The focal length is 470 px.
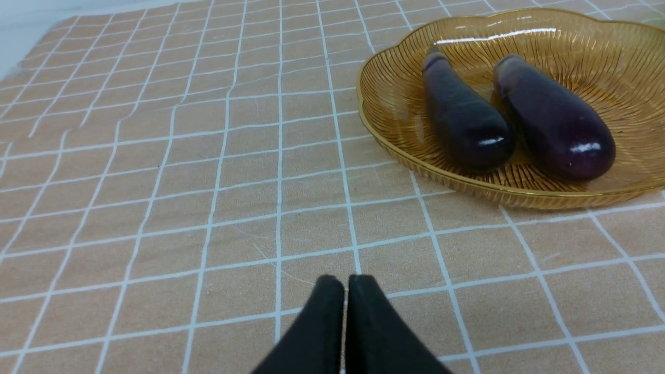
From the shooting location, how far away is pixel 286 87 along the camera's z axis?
0.449 m

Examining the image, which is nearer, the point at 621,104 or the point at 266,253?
the point at 266,253

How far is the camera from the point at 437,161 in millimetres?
337

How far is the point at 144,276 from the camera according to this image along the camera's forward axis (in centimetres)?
29.2

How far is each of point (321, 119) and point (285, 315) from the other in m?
0.195

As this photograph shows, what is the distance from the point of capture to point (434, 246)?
281mm

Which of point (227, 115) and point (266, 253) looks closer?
point (266, 253)

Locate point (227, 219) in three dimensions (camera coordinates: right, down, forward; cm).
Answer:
(-7.4, 1.8, 32.3)

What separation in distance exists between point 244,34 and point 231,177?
0.266 meters

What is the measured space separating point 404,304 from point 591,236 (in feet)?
0.388

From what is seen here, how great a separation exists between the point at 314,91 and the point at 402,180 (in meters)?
0.154

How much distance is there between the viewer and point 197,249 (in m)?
0.305

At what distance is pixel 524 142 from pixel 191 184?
0.241 metres

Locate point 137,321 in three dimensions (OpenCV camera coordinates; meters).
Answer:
(-0.112, 0.073, 0.268)

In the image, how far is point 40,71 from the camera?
0.545 metres

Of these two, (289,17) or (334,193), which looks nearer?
(334,193)

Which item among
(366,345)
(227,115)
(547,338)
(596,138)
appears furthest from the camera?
(227,115)

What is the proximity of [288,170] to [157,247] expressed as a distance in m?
0.107

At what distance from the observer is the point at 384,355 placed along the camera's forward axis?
7.9 cm

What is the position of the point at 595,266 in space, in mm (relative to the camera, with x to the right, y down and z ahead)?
(143, 40, 259)

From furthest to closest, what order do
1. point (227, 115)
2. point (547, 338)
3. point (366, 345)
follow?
point (227, 115) > point (547, 338) > point (366, 345)

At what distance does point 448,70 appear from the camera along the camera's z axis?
371 millimetres

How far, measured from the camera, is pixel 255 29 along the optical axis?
1.857ft
